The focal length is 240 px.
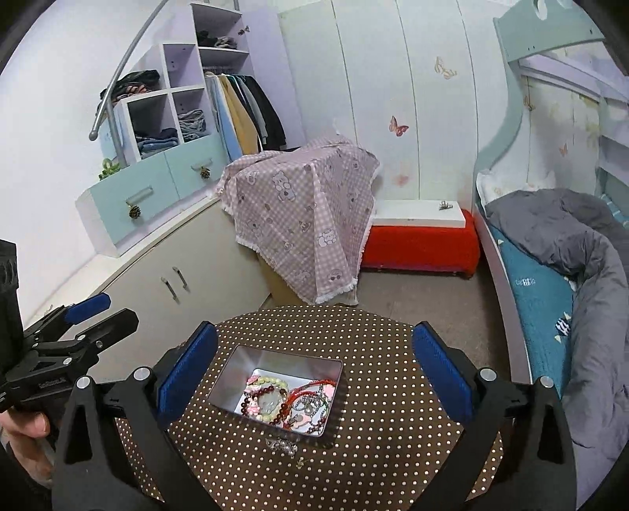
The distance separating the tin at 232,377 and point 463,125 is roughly 159.1 cm.
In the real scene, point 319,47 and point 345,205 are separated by 106.7 cm, point to point.
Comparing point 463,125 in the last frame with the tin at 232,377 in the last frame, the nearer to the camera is the tin at 232,377 in the last frame.
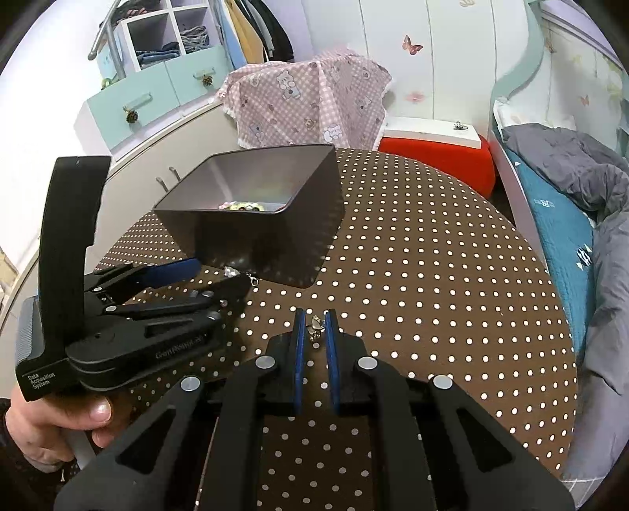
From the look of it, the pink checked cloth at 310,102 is 78.7 cm from the camera.
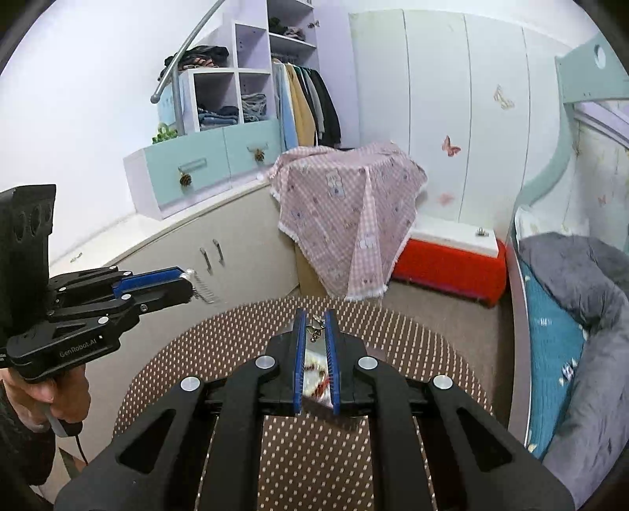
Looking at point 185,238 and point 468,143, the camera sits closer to point 185,238.
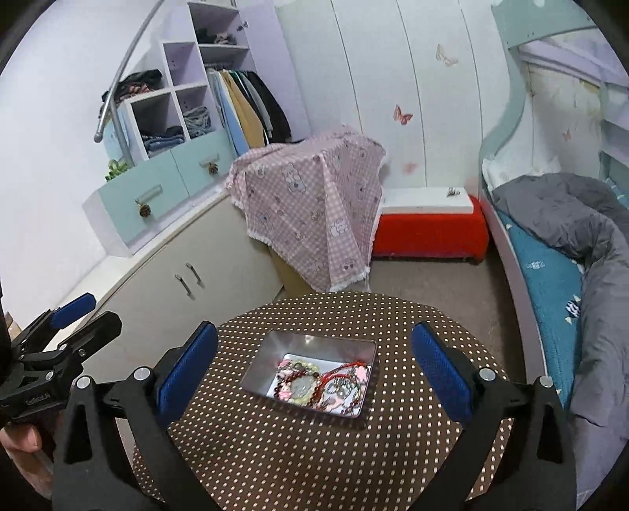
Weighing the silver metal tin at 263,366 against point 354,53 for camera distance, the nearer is the silver metal tin at 263,366.
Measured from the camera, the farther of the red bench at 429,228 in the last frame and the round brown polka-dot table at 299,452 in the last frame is the red bench.
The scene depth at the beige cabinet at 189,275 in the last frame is 85.7 cm.
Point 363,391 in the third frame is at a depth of 6.7 cm.
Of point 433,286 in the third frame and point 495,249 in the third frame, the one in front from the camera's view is point 495,249 in the third frame.
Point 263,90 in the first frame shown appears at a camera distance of 130.0 cm.
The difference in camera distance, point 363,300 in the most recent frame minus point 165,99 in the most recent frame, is -38.5 cm.
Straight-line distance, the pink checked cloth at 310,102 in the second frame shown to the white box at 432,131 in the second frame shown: 70.7 cm.
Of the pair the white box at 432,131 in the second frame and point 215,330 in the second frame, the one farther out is the white box at 432,131 in the second frame.
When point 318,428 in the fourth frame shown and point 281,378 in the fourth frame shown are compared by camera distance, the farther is point 281,378 in the fourth frame shown.
